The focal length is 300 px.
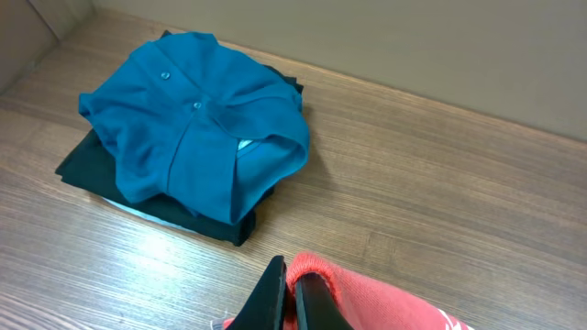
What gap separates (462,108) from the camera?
53.8cm

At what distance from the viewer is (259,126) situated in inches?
14.00

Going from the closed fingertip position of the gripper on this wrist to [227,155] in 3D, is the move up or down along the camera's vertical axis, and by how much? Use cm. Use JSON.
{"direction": "up", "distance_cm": 4.6}

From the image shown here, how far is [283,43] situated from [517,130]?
17.57 inches

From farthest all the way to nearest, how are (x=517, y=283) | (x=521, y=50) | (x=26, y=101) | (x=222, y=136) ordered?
(x=26, y=101)
(x=521, y=50)
(x=517, y=283)
(x=222, y=136)

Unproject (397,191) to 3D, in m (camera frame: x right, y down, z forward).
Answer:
(0.156, 0.038, 0.449)

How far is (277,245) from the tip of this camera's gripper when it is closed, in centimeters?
31.3

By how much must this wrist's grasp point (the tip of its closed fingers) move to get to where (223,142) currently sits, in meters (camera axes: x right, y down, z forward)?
(-0.082, -0.061, 0.252)

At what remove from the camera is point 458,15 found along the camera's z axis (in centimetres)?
40.8

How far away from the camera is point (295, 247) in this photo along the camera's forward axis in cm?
39.9

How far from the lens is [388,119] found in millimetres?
514

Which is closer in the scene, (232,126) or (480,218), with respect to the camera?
(232,126)

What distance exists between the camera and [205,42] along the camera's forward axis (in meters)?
0.405

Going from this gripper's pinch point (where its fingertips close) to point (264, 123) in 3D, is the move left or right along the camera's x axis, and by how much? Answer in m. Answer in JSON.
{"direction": "left", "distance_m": 0.034}

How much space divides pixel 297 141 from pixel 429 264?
0.248 m

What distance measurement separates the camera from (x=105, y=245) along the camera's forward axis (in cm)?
38.3

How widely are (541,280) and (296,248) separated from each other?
33.4 cm

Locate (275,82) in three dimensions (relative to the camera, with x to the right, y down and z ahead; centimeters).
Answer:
(-2.5, -11.4, 40.4)

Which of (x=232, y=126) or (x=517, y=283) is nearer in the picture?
(x=232, y=126)

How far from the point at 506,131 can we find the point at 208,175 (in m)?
0.510

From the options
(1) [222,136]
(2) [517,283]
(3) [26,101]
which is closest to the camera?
(1) [222,136]

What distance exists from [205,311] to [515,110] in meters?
0.582

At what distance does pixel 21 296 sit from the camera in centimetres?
34.9

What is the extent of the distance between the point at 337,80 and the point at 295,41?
102mm

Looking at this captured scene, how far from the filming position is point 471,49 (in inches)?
17.42

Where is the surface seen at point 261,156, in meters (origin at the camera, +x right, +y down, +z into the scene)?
(-0.038, -0.011, 0.347)

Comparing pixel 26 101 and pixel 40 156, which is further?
pixel 26 101
